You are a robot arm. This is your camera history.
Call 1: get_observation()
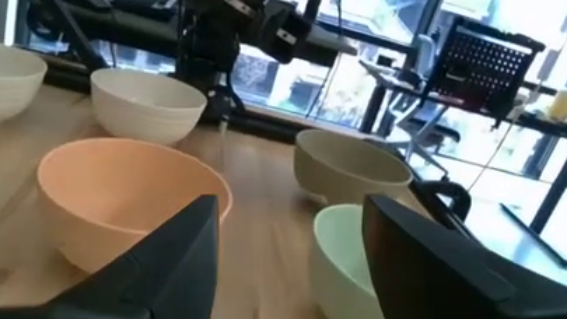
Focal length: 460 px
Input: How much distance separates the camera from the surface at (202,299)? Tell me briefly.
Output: Somewhere near 0.3 feet.
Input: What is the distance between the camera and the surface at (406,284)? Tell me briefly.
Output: Estimated at 0.3 feet.
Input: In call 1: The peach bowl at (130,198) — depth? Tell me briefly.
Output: Its depth is about 1.3 feet.
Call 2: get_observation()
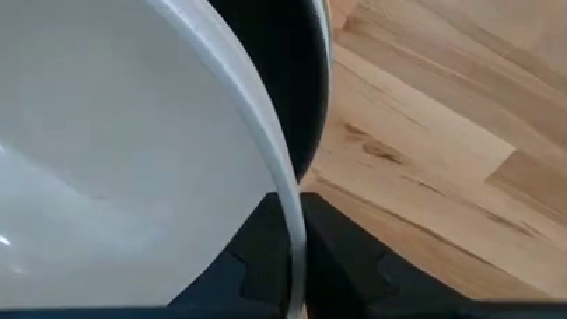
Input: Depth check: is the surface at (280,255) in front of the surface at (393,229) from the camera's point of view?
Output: Yep
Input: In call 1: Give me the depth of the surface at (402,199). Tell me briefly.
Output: Looks like 2.3 feet.
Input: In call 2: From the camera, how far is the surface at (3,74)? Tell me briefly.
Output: I'd estimate 0.4 feet.
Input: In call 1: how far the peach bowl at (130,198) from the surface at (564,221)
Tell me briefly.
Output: The distance is about 13.0 feet.
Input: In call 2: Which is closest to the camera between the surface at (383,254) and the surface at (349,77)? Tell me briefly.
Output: The surface at (383,254), by the look of it.
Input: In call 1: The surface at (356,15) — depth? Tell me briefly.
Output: Estimated at 12.1 feet.
